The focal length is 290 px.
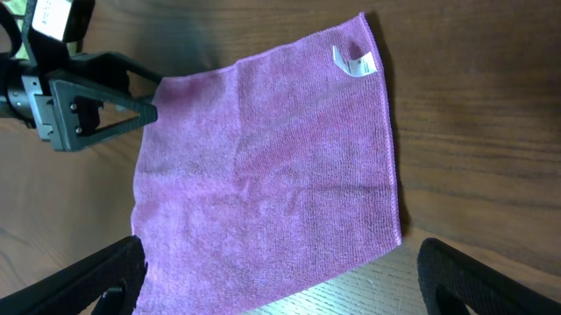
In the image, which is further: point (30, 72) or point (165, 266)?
point (165, 266)

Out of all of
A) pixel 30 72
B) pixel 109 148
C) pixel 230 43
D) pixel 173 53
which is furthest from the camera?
pixel 109 148

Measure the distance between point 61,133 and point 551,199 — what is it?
0.351m

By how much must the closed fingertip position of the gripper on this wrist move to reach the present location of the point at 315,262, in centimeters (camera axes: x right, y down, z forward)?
(2.9, 4.8, 12.6)

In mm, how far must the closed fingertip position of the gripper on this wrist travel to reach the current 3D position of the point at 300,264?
144

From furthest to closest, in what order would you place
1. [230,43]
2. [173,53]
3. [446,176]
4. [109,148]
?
[109,148], [173,53], [230,43], [446,176]

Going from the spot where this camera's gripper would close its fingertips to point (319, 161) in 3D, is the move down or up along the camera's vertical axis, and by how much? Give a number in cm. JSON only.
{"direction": "up", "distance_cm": 3.1}

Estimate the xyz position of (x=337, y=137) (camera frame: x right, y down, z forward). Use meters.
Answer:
(0.047, -0.015, 0.228)

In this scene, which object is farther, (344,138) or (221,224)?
(221,224)

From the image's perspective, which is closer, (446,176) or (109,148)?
(446,176)

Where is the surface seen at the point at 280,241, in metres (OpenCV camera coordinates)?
(0.003, 0.073, 0.241)

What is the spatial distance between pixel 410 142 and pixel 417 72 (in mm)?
52

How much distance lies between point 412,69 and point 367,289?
16.7 centimetres

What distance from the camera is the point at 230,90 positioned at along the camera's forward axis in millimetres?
288

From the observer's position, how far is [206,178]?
28.7 cm

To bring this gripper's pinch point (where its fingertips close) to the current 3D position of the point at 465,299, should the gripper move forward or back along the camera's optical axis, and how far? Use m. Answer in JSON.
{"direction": "back", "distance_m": 0.023}

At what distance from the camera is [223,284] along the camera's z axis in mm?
268

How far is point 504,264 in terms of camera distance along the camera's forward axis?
0.173 metres

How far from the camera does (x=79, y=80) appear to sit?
0.745 feet

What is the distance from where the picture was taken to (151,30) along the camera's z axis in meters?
0.375

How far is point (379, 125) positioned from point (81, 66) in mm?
272

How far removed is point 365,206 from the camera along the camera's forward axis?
0.210 metres

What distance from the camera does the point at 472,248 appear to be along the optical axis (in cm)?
18.2

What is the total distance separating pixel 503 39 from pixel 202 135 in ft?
0.855

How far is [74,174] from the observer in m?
0.436

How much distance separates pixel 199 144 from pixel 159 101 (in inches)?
3.09

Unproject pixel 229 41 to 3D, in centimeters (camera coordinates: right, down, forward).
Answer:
(-5.2, -12.3, 30.5)
